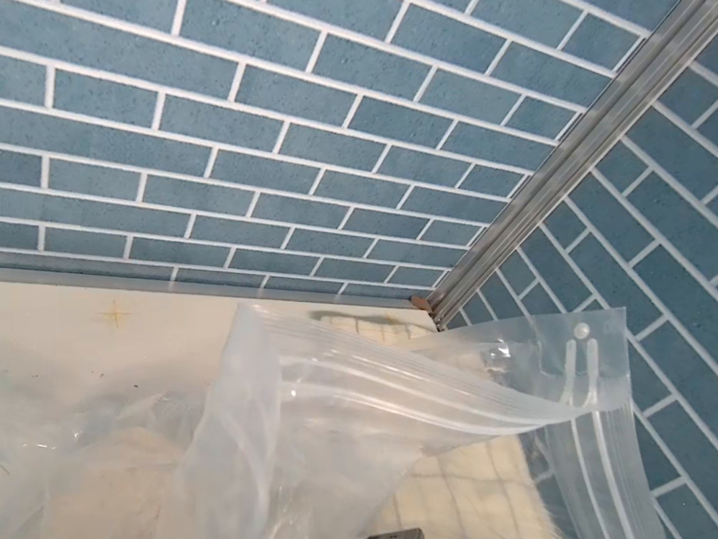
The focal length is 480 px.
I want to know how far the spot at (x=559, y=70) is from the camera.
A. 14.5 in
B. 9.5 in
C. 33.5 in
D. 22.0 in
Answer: D. 22.0 in
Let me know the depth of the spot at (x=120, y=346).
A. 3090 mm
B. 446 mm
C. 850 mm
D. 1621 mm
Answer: B. 446 mm
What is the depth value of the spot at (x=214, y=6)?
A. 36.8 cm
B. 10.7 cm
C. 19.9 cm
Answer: A. 36.8 cm
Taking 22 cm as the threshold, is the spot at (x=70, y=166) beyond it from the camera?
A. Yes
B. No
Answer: A. Yes
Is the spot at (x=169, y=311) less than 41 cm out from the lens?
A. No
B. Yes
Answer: A. No
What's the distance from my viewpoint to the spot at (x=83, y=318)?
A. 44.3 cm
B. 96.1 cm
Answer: A. 44.3 cm
